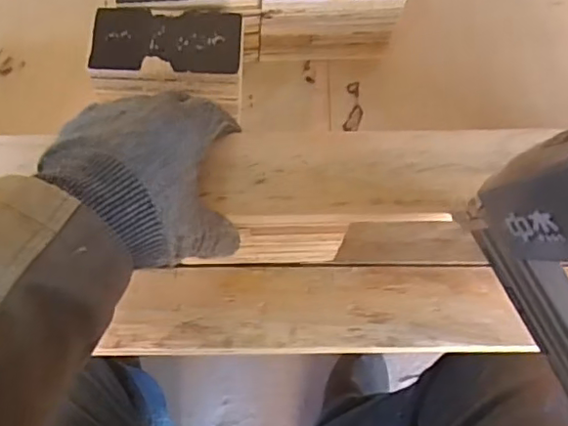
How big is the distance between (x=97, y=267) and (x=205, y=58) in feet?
0.734

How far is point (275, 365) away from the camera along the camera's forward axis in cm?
101.8

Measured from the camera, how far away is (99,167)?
29.5 centimetres

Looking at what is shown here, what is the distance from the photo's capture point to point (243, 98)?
52.6 cm

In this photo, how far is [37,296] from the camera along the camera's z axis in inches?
9.78

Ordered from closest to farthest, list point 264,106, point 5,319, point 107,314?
point 5,319, point 107,314, point 264,106

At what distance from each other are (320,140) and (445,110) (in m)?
0.204

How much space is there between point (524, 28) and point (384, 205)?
0.316 metres

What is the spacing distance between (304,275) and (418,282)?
0.087m

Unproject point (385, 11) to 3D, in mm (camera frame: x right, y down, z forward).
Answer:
(84, -167, 485)

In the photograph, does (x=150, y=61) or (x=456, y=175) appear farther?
(x=150, y=61)

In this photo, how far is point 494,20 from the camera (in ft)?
1.903

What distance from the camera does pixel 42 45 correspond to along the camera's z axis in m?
0.537

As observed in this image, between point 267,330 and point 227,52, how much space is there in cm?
21.2

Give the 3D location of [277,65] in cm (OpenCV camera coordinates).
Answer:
(-0.7, -13.7, 54.1)

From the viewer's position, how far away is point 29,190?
26.4cm

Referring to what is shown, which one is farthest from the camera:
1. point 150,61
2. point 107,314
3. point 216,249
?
point 150,61

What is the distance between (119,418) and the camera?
53.1cm

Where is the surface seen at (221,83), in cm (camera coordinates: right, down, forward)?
(-4.8, -10.0, 44.5)

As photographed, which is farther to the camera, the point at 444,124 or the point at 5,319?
the point at 444,124

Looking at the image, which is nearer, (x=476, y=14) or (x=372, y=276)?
(x=372, y=276)

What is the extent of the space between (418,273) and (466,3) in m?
0.288

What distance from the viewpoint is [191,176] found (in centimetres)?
32.6
